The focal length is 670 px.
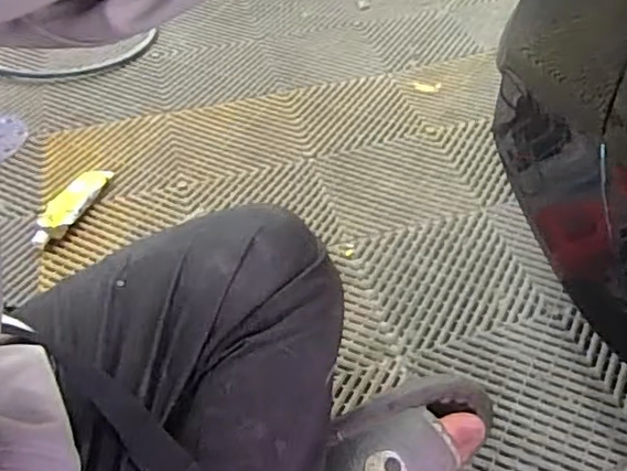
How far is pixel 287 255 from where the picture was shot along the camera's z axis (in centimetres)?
56.2

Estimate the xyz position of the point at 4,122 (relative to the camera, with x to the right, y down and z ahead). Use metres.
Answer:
(-0.486, -0.178, 1.111)

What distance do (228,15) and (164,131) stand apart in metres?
0.395

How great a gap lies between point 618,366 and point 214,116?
752 millimetres

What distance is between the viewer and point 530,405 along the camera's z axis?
749mm

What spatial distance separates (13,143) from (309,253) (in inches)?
27.75

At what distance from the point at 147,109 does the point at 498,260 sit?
25.24 inches

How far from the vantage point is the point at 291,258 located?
56.2 cm

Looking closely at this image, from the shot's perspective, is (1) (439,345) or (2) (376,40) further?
(2) (376,40)

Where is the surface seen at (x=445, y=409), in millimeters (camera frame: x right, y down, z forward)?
(123, 162, 617)

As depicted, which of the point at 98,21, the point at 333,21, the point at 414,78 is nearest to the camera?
the point at 98,21

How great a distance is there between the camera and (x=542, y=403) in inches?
29.50

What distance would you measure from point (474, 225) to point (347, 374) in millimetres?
313

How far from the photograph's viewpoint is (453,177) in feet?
3.448

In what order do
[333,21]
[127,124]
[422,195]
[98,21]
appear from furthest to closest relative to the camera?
1. [333,21]
2. [127,124]
3. [422,195]
4. [98,21]

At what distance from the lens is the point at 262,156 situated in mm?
1097

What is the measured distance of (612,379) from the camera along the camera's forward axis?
0.762 m

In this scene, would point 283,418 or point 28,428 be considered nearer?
point 28,428

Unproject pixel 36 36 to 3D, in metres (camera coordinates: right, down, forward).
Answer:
(-0.143, -0.103, 0.365)

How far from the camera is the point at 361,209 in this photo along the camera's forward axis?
3.300 ft

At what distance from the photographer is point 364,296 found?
87.6cm

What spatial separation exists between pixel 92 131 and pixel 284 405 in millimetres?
713

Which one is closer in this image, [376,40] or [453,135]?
[453,135]
